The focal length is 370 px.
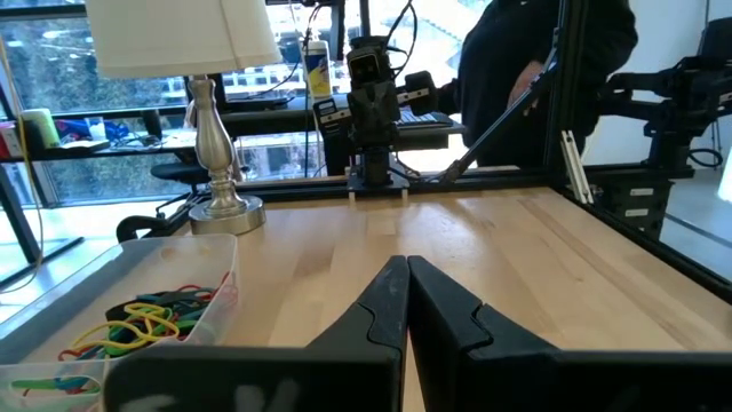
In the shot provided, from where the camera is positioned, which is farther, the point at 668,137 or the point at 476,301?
the point at 668,137

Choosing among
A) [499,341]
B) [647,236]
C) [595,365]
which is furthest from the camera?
[647,236]

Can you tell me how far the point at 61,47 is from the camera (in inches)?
107.33

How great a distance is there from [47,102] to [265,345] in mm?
3567

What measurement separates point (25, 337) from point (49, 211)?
3859 millimetres

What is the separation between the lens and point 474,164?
2.764 ft

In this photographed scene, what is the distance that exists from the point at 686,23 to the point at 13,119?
177.55 inches

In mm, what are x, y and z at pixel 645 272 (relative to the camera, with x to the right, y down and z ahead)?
(330, 75, 437)

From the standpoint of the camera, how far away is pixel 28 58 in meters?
2.749

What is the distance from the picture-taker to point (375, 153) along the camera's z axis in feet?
2.411

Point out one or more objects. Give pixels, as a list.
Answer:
- person [538,69]

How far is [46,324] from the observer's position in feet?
1.286

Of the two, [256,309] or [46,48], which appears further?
[46,48]

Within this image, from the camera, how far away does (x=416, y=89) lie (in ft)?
1.904

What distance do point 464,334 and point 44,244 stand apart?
3.602 m

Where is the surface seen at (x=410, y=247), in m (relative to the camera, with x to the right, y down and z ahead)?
(0.058, 0.054, 0.533)

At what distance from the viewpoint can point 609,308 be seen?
0.379m

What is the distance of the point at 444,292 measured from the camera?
8.2 centimetres
